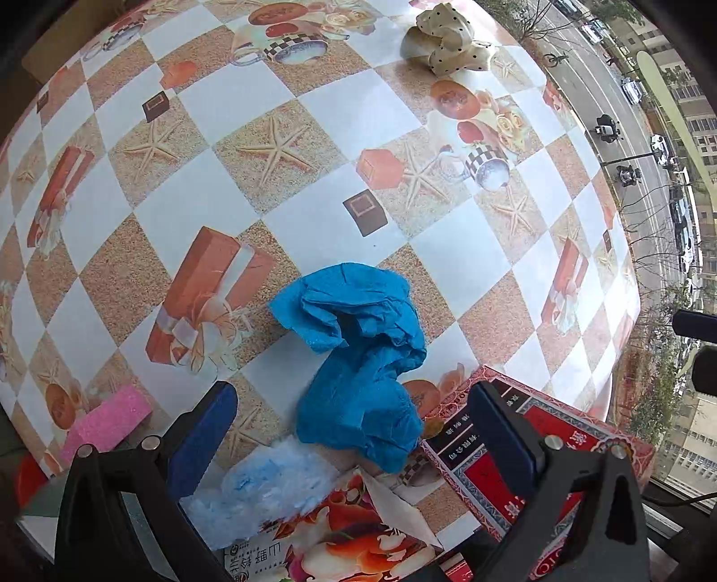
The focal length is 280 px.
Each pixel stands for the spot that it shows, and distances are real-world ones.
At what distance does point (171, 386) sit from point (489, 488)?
19.5cm

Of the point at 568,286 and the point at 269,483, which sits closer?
the point at 269,483

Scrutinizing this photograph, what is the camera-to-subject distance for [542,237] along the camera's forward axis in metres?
0.196

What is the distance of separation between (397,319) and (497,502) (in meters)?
0.107

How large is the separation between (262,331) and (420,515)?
19.7cm

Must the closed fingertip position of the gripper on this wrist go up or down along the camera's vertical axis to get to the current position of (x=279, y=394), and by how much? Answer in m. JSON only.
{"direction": "down", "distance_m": 0.021}

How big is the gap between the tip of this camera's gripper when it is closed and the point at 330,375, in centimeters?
2.5

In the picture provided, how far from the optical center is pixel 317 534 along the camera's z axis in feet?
0.428

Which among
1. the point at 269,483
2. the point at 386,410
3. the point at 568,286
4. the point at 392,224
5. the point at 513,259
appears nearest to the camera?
the point at 269,483

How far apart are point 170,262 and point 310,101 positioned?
0.138 m

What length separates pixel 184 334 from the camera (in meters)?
0.146

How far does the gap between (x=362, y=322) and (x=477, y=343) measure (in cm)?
11.1

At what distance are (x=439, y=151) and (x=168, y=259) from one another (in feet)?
0.640

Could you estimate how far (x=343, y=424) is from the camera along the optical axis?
12.8 cm

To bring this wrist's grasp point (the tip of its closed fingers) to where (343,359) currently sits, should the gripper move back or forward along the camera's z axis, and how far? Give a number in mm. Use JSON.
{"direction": "forward", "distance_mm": 26}

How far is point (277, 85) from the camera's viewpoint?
139 millimetres

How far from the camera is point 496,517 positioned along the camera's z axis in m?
0.085

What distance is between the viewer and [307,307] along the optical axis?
11.6 centimetres

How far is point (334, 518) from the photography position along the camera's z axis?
0.451 feet

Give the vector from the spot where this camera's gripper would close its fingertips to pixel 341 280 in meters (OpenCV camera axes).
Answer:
(-0.005, -0.047, 0.006)

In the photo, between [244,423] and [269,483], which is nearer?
[269,483]

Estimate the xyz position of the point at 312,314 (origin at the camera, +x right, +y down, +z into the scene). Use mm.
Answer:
(-17, 4, 116)

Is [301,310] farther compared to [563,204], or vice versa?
[563,204]

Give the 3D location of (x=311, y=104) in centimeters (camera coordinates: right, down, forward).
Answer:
(-2.7, -13.3, 14.6)

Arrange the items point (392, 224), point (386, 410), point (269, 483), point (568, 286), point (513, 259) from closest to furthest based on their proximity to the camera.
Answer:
point (269, 483) → point (386, 410) → point (392, 224) → point (513, 259) → point (568, 286)

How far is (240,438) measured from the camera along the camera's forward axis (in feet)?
0.522

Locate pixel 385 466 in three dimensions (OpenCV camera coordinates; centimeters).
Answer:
(2.2, 10.4, 15.6)
